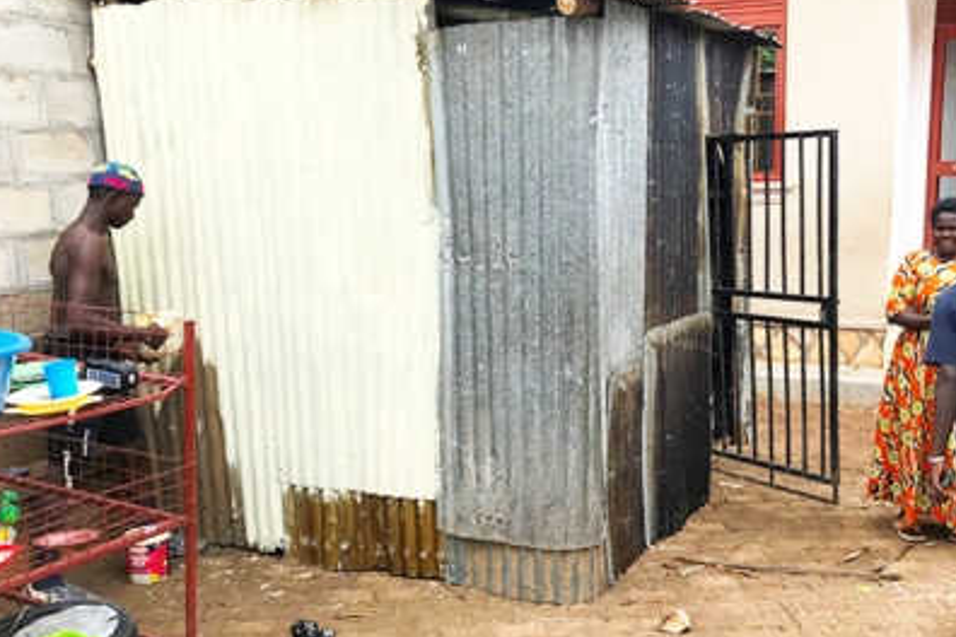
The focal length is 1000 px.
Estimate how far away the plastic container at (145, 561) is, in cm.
504.3
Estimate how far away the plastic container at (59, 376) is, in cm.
335.4
